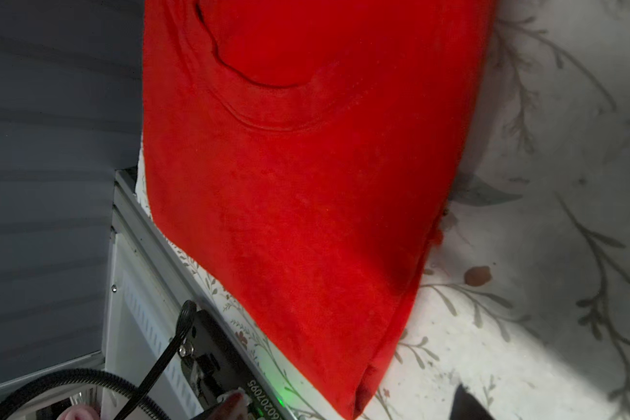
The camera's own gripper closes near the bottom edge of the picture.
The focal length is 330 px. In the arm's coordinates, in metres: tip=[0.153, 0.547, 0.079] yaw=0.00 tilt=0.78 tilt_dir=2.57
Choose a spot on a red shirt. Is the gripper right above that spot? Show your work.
Red shirt: pixel (306, 169)
Where the gripper would land: (444, 334)
Error right in the picture ~ -0.060 m
Error up in the picture ~ 0.071 m
Picture right, in the arm's axes = (cos(yaw), sin(yaw)) = (cos(0.00), sin(0.00)) = (1.000, 0.000)
Picture up, in the arm's axes = (-sin(yaw), cos(yaw)) = (0.000, 1.000)
Move = error right * picture right + error up * picture up = -0.060 * (1.000, 0.000) + 0.071 * (0.000, 1.000) = (-0.060, 0.071) m
New position = tip + move = (0.153, 0.547) + (-0.060, 0.071) = (0.093, 0.618) m
Length of the move = sqrt((-0.060)**2 + 0.071**2) = 0.093 m
Lined up (within 0.02 m)? 0.093 >= 0.02, so no
